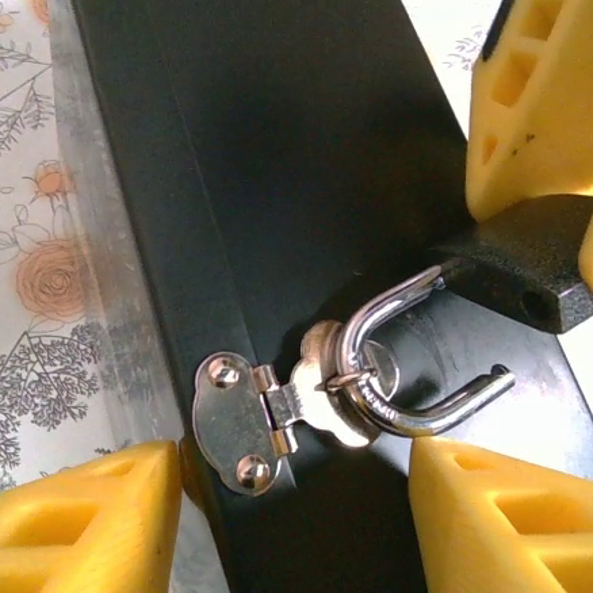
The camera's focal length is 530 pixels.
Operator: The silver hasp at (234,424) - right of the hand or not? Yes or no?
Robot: no
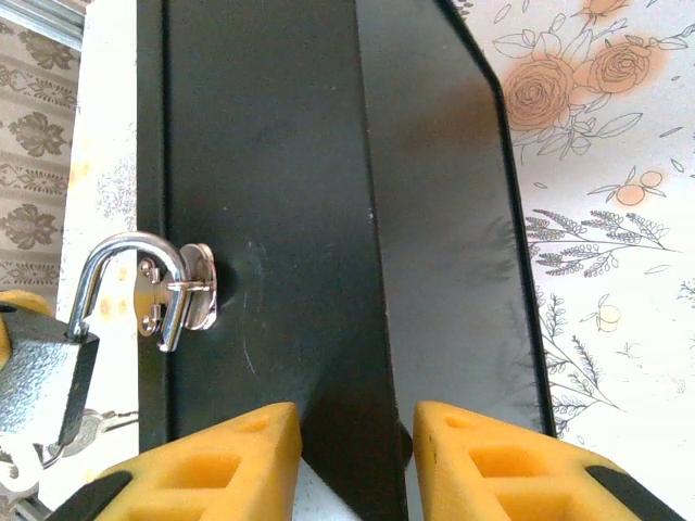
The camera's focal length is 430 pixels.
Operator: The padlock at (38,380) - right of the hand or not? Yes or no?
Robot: no
